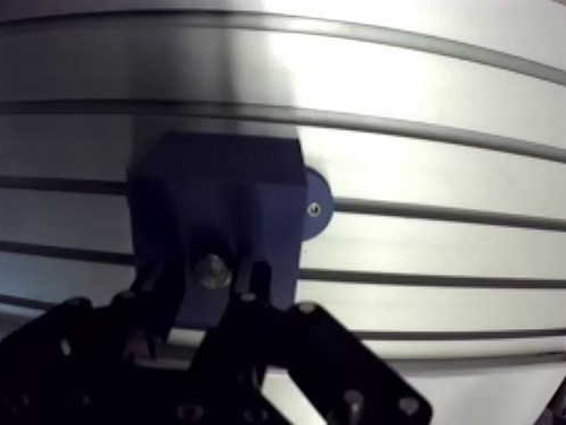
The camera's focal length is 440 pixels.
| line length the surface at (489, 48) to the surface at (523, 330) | 22.7cm |
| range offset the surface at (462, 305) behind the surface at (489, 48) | 7.7cm |
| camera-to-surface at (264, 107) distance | 23.2cm |
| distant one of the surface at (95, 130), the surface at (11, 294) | The surface at (11, 294) |
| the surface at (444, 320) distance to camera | 29.3cm |
